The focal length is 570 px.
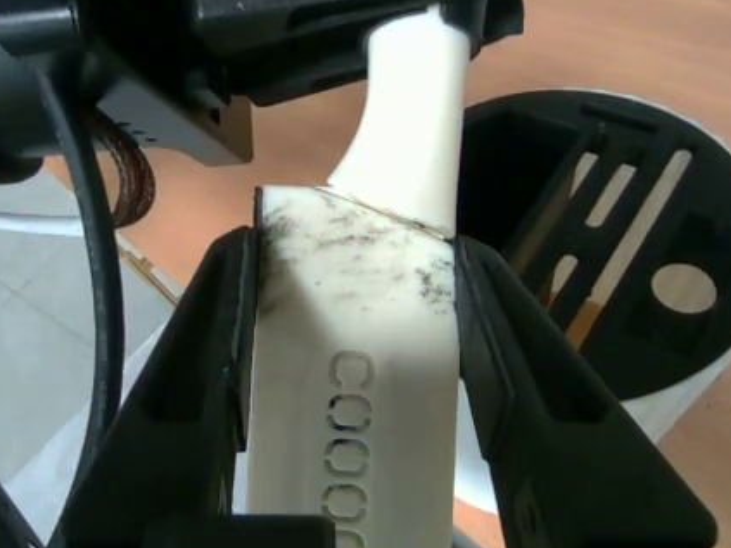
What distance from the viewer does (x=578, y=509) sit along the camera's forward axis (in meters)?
0.070

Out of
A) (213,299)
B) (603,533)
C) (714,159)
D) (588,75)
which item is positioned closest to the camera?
(603,533)

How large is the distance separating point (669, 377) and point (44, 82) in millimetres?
193

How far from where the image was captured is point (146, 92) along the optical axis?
0.122 meters

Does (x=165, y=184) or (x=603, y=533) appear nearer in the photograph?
(x=603, y=533)

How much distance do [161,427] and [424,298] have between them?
0.062 metres

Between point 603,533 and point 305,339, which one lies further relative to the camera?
point 305,339

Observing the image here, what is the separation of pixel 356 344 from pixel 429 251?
0.025 metres

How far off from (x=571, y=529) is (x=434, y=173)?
0.078 metres

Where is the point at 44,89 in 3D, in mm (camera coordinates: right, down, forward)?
(-67, -39, 112)

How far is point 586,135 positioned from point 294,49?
0.140 m

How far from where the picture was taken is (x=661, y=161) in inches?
9.13

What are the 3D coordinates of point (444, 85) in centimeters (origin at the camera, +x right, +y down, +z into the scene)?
(1.7, -4.3, 13.0)

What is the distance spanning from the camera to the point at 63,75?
4.29 inches

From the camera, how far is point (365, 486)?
0.376ft

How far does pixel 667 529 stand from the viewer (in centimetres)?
6.9

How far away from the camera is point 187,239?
0.511 m

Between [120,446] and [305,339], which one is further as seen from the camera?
[305,339]

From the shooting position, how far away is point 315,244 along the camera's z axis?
122mm

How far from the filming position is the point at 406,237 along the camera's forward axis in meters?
0.124

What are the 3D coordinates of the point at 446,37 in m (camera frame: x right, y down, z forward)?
(0.018, -0.054, 0.132)

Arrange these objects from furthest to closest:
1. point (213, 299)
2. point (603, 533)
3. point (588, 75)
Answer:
point (588, 75) > point (213, 299) > point (603, 533)

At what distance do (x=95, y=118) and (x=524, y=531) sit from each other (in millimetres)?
122
